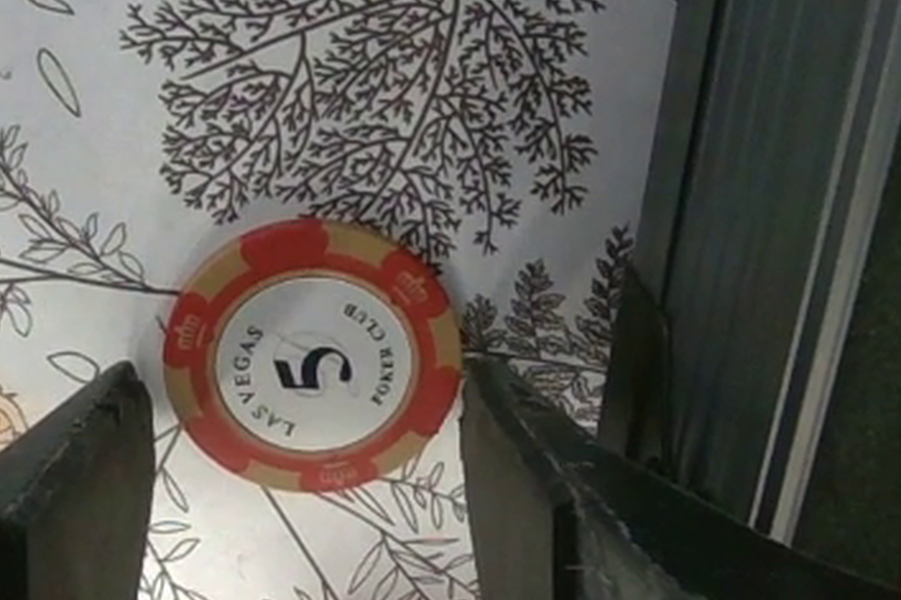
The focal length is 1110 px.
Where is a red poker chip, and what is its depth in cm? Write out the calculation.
Position in the image: (312, 325)
Edges: (164, 356), (460, 356)
Apparent span = 460 - 164 = 296 px
Actual span ~ 4.0 cm
Depth = focal length * actual span / apparent span = 1110 * 4.0 / 296 = 15.0 cm
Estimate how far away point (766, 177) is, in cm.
10.1
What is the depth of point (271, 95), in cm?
13.7
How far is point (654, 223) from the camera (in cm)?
12.7
